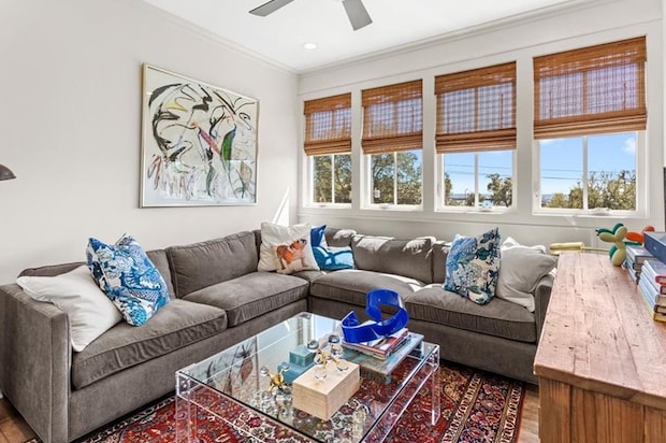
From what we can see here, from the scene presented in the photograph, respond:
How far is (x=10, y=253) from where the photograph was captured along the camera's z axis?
2.22 meters

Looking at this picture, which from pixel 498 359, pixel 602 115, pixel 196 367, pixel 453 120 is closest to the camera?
pixel 196 367

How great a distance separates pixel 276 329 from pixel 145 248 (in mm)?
1422

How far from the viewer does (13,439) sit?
182 centimetres

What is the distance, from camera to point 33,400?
5.80 feet

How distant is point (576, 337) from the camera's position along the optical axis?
2.99 feet

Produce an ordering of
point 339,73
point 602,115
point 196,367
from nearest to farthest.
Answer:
1. point 196,367
2. point 602,115
3. point 339,73

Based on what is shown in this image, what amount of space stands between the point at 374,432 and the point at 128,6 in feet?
10.6

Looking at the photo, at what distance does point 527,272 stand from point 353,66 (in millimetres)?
2777

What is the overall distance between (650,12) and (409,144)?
1971mm

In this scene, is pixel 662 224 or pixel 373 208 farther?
pixel 373 208

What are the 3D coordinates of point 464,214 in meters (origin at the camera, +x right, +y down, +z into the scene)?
(1.22, -0.07, 3.42)

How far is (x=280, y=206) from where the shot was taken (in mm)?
4296

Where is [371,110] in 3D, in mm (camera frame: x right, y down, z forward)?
(412, -1203, 3998)

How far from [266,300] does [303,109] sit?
2595 millimetres

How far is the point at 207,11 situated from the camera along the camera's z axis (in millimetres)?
2948

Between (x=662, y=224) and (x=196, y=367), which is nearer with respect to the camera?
(x=196, y=367)

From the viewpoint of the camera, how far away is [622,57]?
2763mm

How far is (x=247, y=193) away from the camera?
12.5 ft

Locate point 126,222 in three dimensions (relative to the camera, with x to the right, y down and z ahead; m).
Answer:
(-1.59, 0.00, 2.83)

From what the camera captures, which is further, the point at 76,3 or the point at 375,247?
the point at 375,247

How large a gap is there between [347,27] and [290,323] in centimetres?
255

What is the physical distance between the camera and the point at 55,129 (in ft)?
7.88
